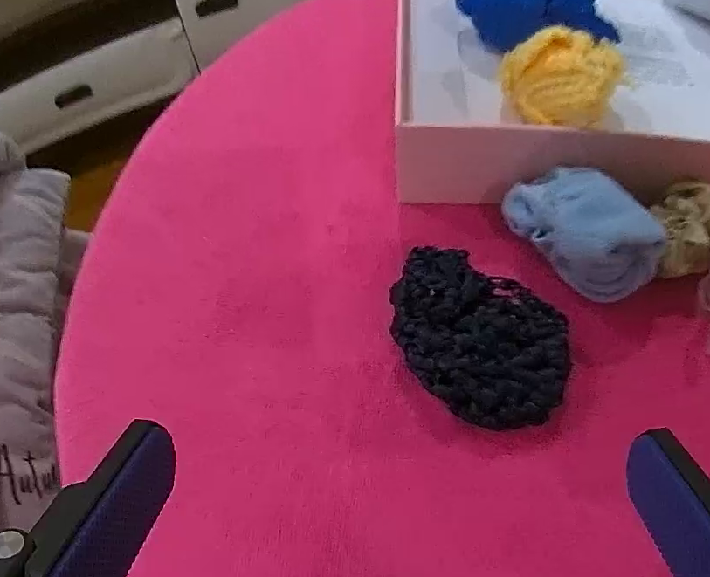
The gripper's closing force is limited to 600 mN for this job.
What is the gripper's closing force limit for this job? 600 mN
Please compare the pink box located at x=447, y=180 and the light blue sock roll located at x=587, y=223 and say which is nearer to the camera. the light blue sock roll
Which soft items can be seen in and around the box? Dark knit, light blue roll, beige bunched item, yellow and blue bundles
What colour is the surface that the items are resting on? Bright pink
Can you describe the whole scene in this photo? A gripper's two fingers reach over a rounded bright pink surface with a dark, bunched-up knitted item on it. Beside it are a rolled light blue cloth, a beige bunched item and a pale shallow box holding blue and yellow items. Grey cushioned fabric and pale drawers are visible at the left.
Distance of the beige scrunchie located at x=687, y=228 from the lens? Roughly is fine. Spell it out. twenty-four centimetres
